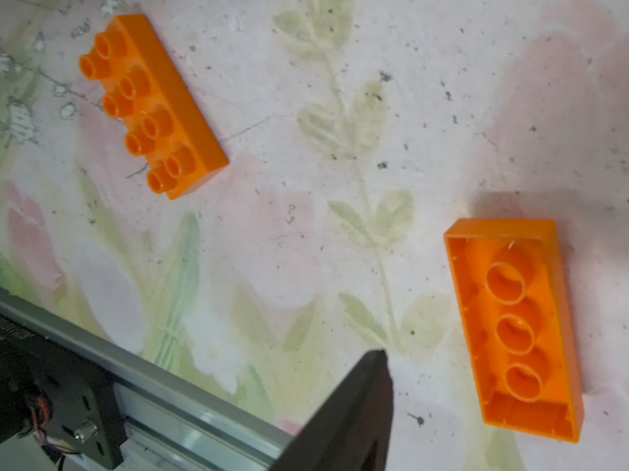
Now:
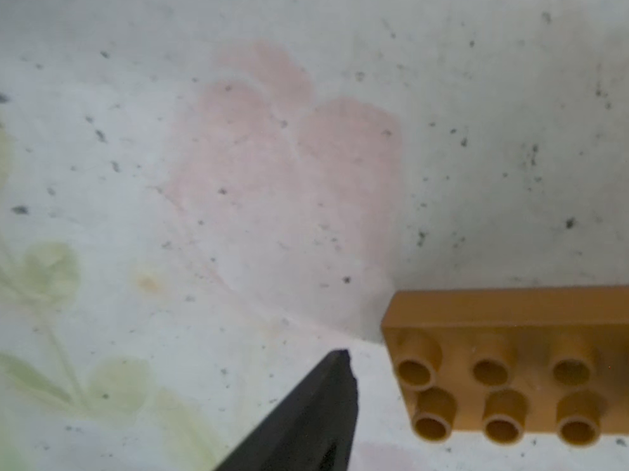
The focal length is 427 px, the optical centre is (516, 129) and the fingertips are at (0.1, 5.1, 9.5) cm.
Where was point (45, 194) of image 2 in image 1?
[402, 149]
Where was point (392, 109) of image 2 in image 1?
out of view
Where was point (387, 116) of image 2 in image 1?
out of view
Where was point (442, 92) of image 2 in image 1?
out of view
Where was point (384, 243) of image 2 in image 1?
out of view
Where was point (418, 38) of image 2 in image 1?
out of view
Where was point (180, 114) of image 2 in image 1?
[508, 68]
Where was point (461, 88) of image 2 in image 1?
out of view
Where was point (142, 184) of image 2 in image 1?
[472, 131]
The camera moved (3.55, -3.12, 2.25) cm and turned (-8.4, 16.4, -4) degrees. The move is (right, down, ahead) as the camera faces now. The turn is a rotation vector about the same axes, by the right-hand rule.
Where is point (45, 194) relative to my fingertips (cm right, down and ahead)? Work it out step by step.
Match in image 1: (402, 149)
Lens distortion: small
Corrected for the turn = (402, 149) rotated by (8.4, -16.4, 4) degrees = (256, 70)
Parallax in x = 256 - 45 = 211 px
Pixels from centre = 256 - 516 = -260 px
Depth = (focal length · move right - pixels from centre · move ahead) / parallax = (427 · 3.55 - (-260) · 2.25) / 211 = (1515.85 - (-585)) / 211 = 2100.85 / 211 = 10.0 cm
Right of the camera = (x - centre x) · depth / focal length = (45 - 516) · 10.0 / 427 = -11.0 cm
Down from the camera = (y - centre y) · depth / focal length = (194 - 129) · 10.0 / 427 = 1.5 cm
Offset = (right, down, depth) - fingertips = (-11.0, 1.5, 10.0) - (0.1, 5.1, 9.5) = (-11.1, -3.6, 0.5) cm
Between the fingers? no
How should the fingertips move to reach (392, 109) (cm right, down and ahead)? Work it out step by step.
Match in image 1: out of view, so can't triangulate
Depth ≈ 8.1 cm
Right of the camera = (x - centre x) · depth / focal length = (392 - 516) · 8.1 / 427 = -2.4 cm
Down from the camera = (y - centre y) · depth / focal length = (109 - 129) · 8.1 / 427 = -0.4 cm
Offset = (right, down, depth) - fingertips = (-2.4, -0.4, 8.1) - (0.1, 5.1, 9.5) = (-2.5, -5.5, -1.4) cm
Between the fingers? no
